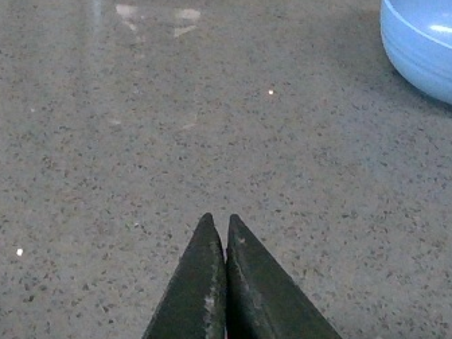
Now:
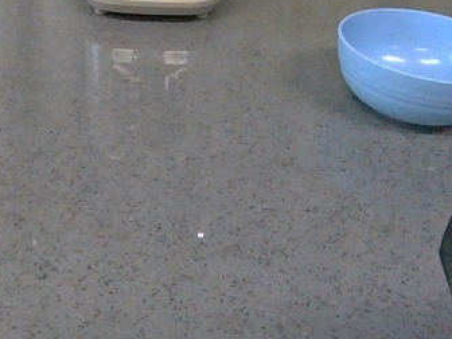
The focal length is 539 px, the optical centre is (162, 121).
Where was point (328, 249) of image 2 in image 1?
[371, 267]
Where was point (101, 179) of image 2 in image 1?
[101, 170]
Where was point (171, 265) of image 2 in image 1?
hidden
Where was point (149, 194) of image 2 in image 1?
[158, 191]
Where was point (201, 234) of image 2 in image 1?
hidden
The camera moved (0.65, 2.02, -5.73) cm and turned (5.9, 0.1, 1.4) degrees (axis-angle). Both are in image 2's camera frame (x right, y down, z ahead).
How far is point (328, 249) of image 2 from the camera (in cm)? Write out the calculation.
In image 1: (371, 267)
Lens distortion: small
Corrected for the turn = (371, 267) rotated by (-5.9, -0.1, -1.4) degrees = (381, 323)
Disparity in y = 323 - 249 = 74 px
Pixels from centre = 323 - 121 = 202 px
Depth = (focal length * move down - pixels from centre * move ahead) / disparity = (539 * 2.02 - 202 * (-5.73)) / 74 = (1088.78 - (-1157.46)) / 74 = 2246.24 / 74 = 30.4 cm
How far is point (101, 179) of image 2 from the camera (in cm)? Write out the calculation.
In image 1: (101, 170)
Lens distortion: small
Corrected for the turn = (101, 170) rotated by (-5.9, -0.1, -1.4) degrees = (101, 228)
Disparity in y = 228 - 179 = 49 px
Pixels from centre = 228 - 121 = 107 px
Depth = (focal length * move down - pixels from centre * move ahead) / disparity = (539 * 2.02 - 107 * (-5.73)) / 49 = (1088.78 - (-613.11)) / 49 = 1701.89 / 49 = 34.7 cm
